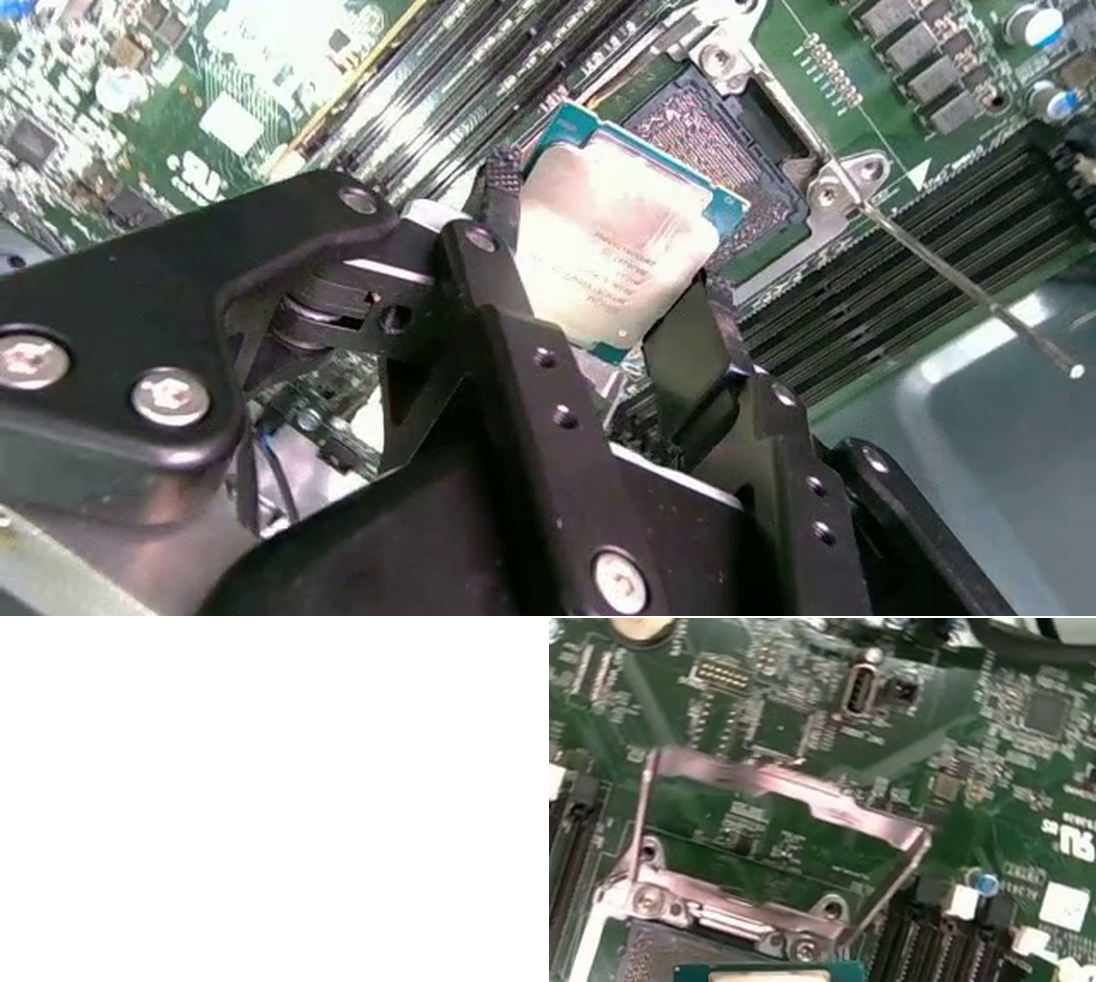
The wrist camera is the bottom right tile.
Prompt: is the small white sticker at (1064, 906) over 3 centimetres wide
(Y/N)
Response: N

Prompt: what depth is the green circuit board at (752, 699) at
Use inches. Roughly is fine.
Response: 8 inches

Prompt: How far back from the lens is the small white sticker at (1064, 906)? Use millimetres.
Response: 196 millimetres

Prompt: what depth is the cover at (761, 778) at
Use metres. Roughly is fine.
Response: 0.19 metres

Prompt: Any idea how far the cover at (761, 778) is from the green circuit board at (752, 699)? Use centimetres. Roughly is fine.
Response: 2 centimetres

